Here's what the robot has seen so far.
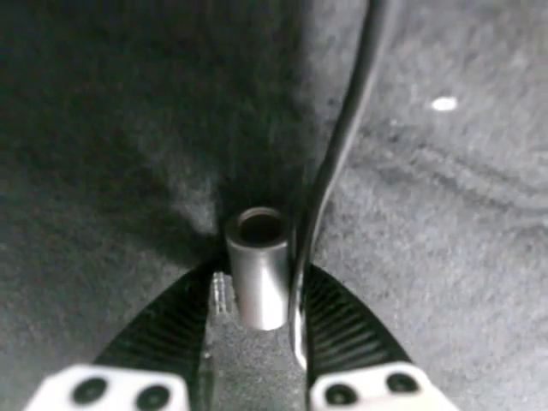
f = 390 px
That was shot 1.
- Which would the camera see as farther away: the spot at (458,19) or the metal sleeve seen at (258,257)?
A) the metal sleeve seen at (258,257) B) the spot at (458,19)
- A)
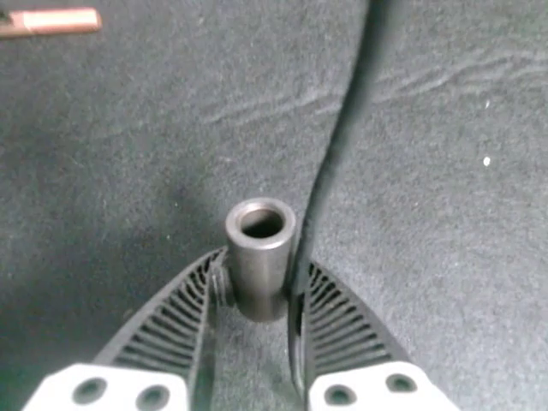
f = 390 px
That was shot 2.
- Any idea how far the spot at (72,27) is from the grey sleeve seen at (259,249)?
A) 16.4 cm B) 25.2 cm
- A)
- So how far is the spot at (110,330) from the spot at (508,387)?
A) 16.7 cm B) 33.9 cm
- A)
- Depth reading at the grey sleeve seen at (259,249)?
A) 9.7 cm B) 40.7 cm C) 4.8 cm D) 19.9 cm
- A)
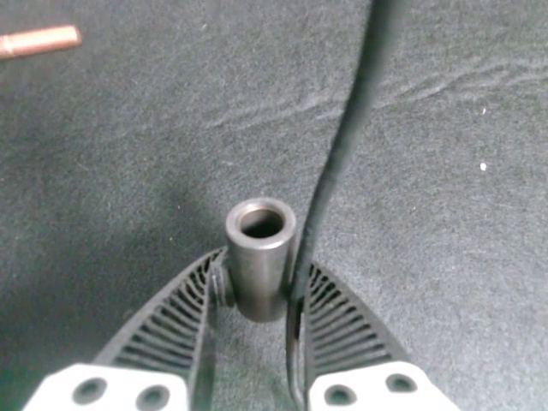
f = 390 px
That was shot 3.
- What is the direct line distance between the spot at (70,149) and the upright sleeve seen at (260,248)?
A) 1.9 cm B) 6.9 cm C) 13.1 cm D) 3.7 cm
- C)
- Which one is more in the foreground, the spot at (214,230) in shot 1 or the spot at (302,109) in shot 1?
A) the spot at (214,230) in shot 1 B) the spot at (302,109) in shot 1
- B)
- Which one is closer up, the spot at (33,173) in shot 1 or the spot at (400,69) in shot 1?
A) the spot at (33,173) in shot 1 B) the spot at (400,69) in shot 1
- B)
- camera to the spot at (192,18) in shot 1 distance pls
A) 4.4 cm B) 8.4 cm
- B)
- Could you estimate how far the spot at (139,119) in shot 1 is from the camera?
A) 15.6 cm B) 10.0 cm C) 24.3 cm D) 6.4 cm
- B)
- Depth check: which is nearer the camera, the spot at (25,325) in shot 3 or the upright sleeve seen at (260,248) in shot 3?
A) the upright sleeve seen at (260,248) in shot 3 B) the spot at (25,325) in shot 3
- A)
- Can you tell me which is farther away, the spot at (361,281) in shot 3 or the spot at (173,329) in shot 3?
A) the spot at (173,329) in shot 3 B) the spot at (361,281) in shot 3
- B)
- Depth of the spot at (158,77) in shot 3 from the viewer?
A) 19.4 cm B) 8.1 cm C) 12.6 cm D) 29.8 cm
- A)
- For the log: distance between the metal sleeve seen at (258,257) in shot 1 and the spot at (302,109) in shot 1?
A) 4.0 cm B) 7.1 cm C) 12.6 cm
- A)
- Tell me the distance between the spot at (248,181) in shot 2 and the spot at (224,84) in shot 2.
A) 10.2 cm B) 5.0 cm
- B)
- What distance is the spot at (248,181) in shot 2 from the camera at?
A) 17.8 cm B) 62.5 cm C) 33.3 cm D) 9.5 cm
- A)
